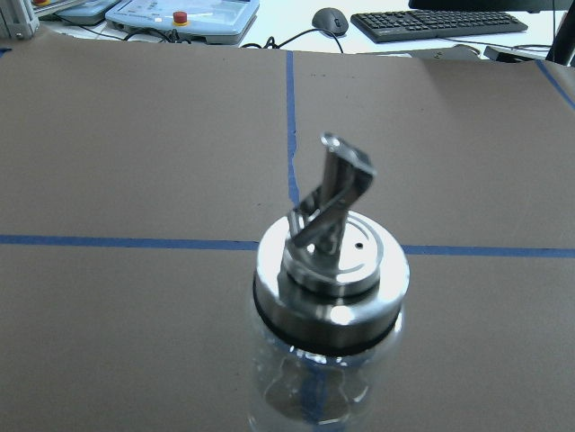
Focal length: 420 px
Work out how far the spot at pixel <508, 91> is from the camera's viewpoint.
The depth is 23.6 inches.

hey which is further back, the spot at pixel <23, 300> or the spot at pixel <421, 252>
Looks like the spot at pixel <421, 252>.

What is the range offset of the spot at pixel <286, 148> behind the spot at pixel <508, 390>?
Roughly 7.1 inches farther from the camera.

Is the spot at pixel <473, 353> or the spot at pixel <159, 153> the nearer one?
That's the spot at pixel <473, 353>.

